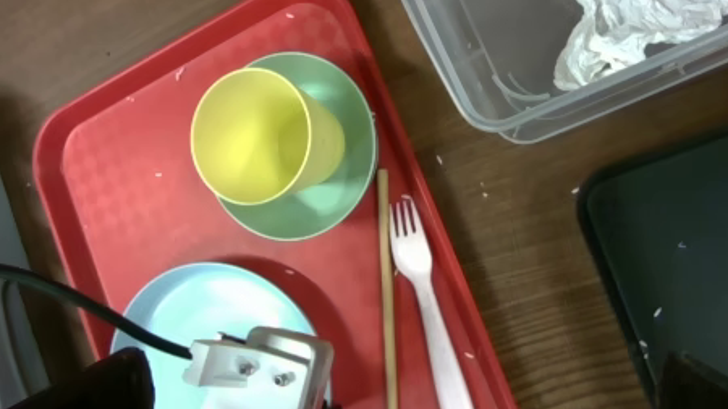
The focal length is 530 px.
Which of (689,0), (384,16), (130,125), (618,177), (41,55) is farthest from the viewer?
(41,55)

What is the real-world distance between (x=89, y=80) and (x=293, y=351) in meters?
0.32

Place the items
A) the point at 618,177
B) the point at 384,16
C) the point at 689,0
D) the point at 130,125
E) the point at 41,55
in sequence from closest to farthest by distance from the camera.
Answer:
the point at 689,0
the point at 618,177
the point at 384,16
the point at 130,125
the point at 41,55

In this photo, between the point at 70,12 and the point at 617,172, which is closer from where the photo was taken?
the point at 617,172

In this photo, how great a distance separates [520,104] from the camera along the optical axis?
331 millimetres

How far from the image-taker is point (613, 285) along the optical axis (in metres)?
0.32

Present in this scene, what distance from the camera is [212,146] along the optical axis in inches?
12.46

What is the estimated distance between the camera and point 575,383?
33.3cm

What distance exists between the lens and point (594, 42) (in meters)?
0.29

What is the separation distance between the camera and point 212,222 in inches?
16.17

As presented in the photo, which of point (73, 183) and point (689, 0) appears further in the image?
point (73, 183)

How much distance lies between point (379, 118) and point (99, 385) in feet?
0.97

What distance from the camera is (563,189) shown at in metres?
0.33

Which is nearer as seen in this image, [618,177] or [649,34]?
[649,34]

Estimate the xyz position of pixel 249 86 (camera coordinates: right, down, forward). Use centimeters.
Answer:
(-6.6, -6.9, 30.9)

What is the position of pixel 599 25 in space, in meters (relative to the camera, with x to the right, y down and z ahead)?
(0.138, -0.105, 0.292)

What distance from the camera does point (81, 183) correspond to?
1.475 feet

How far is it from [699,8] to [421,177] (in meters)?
0.19

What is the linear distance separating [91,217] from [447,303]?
300 mm

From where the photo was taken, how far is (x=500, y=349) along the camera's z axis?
348mm

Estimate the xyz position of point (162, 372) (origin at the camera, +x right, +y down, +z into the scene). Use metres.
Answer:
(-0.156, 0.131, 0.426)

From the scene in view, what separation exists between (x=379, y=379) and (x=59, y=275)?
291 millimetres

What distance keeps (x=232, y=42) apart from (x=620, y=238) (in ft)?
1.00
